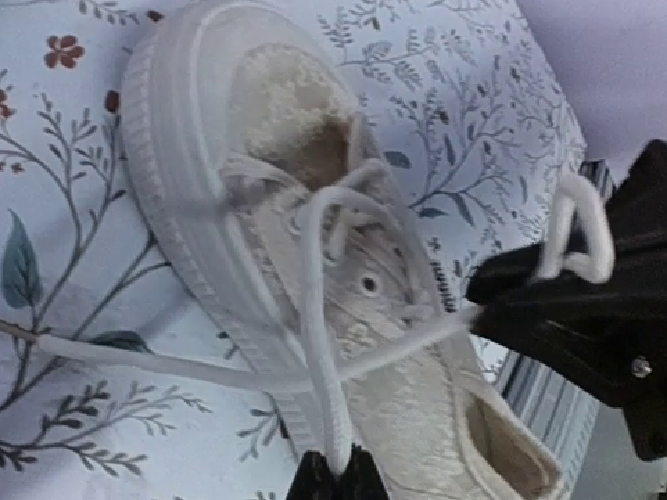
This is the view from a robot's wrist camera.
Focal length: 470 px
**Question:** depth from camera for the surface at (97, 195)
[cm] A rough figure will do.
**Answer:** 15 cm.

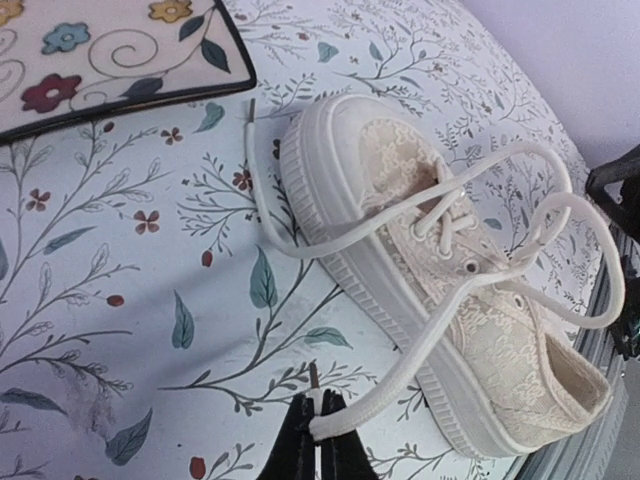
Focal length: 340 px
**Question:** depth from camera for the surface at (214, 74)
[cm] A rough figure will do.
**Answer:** 19 cm.

